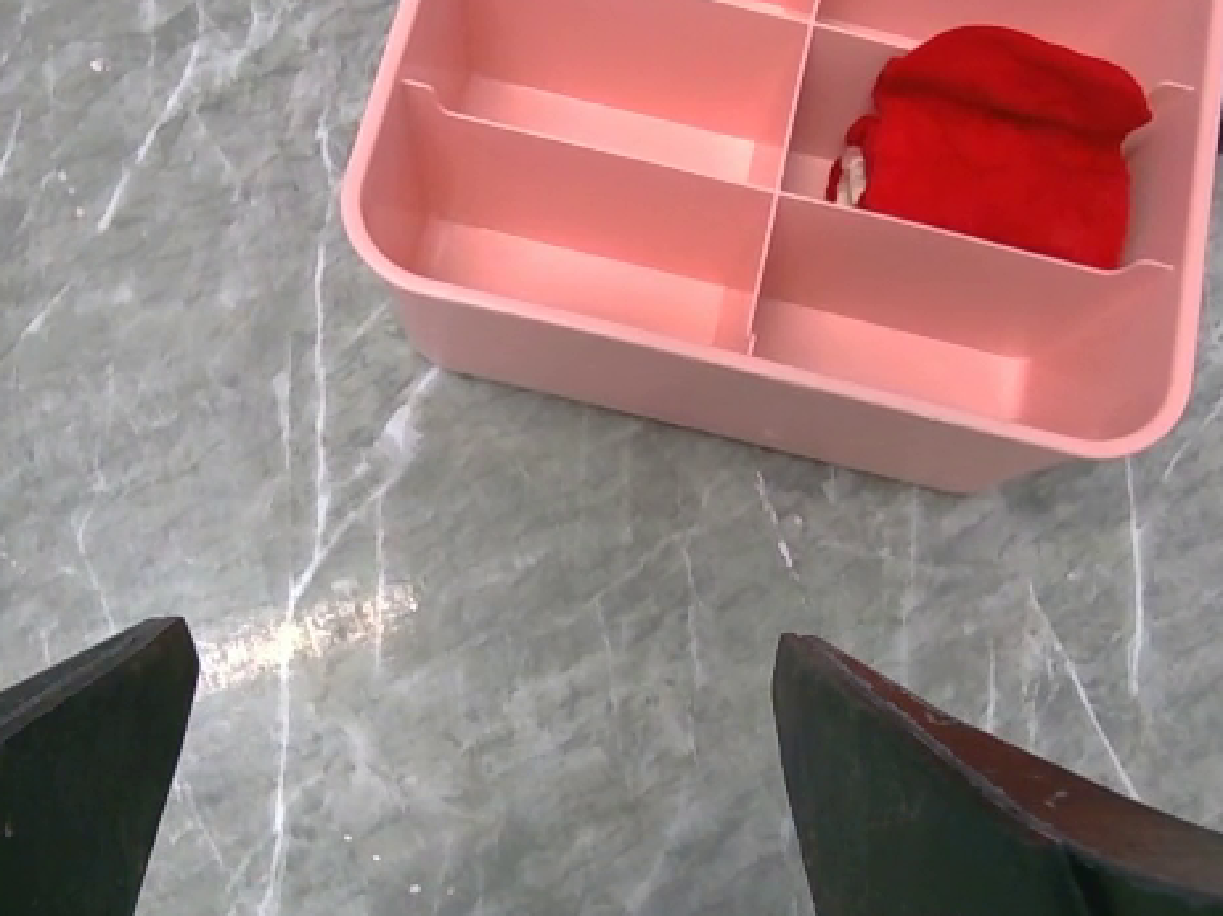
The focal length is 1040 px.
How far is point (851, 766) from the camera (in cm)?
11.3
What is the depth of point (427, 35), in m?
0.307
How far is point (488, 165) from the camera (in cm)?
32.4
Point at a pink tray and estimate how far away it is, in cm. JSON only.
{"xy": [628, 72], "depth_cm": 35.8}
